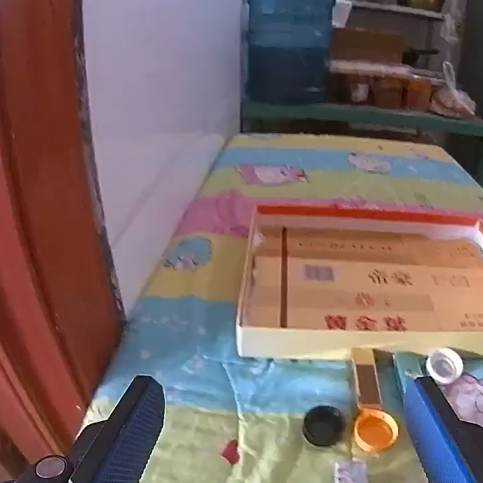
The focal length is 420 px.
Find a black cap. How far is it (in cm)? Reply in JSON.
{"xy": [323, 423], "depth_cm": 28.0}
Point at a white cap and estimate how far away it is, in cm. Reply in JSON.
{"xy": [442, 362], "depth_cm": 33.1}
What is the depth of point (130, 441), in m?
0.09
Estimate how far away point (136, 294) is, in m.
0.39
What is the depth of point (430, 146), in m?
0.93
